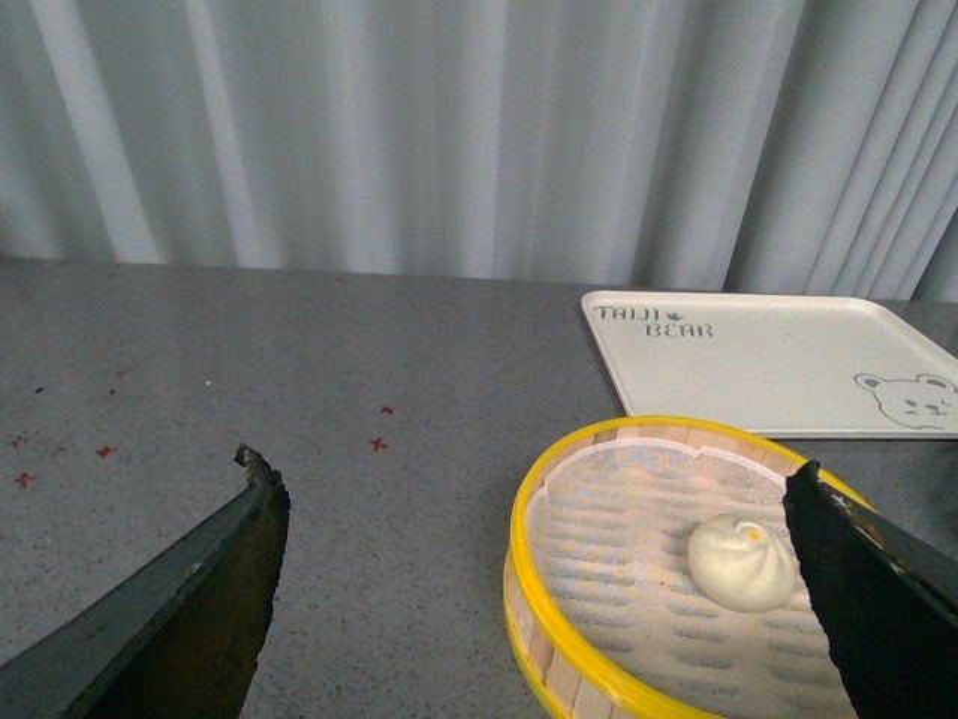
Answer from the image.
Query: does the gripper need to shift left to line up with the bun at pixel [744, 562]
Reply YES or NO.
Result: NO.
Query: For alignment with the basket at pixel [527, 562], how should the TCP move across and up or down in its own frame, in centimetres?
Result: 1.6 centimeters to the right, 15.9 centimeters down.
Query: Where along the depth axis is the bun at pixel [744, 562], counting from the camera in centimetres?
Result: 33.1 centimeters.
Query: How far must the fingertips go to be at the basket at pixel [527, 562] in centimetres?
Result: 20.5 centimeters.
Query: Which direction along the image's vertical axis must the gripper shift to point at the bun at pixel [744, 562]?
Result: Down.
